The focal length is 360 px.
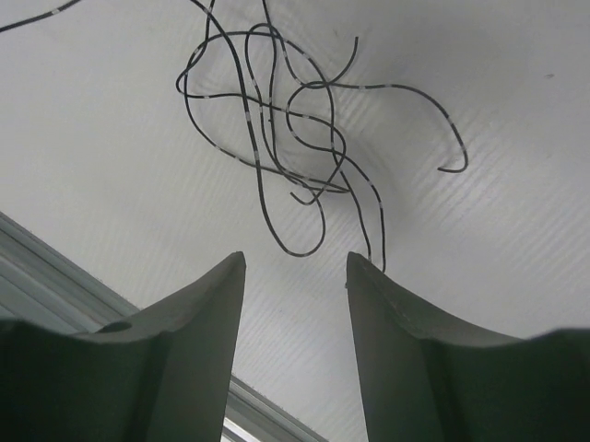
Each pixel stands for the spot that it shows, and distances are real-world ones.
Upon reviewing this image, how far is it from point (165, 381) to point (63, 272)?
10.21 inches

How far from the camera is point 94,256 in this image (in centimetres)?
25.9

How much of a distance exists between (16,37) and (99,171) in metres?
0.093

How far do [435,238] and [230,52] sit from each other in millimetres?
151

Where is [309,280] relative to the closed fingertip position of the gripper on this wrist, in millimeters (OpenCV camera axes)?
(10, 16, 75)

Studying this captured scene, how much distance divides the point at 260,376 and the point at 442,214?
0.548ft

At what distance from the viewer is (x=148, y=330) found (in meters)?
0.073

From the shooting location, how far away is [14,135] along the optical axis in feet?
0.798

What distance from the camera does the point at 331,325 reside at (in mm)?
230

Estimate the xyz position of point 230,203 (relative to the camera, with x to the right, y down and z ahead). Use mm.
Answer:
(-40, -14, 221)

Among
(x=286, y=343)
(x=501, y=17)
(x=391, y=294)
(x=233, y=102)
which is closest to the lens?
(x=391, y=294)

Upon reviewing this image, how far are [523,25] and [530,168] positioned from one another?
0.215 feet

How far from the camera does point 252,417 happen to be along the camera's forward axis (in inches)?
10.73

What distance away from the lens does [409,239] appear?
7.96 inches

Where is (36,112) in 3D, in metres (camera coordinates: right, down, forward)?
(-0.171, -0.074, 0.234)

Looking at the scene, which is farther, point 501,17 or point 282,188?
point 282,188

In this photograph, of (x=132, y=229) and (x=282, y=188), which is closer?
(x=282, y=188)

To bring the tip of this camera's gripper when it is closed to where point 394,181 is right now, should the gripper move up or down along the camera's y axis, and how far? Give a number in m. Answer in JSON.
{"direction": "up", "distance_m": 0.041}

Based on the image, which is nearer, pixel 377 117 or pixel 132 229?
pixel 377 117

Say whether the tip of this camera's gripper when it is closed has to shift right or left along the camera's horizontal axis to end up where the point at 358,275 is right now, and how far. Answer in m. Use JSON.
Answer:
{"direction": "right", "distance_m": 0.023}

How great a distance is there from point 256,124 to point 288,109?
2.0 cm

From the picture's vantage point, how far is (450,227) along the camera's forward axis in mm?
195

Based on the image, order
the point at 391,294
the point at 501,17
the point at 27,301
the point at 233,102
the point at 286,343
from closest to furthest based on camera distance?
the point at 391,294 → the point at 501,17 → the point at 233,102 → the point at 286,343 → the point at 27,301

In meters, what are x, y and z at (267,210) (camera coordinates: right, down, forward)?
(-0.017, -0.009, 0.216)

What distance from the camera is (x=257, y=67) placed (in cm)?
19.3

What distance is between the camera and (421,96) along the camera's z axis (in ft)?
0.588

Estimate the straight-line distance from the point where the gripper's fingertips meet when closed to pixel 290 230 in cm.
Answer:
6.9
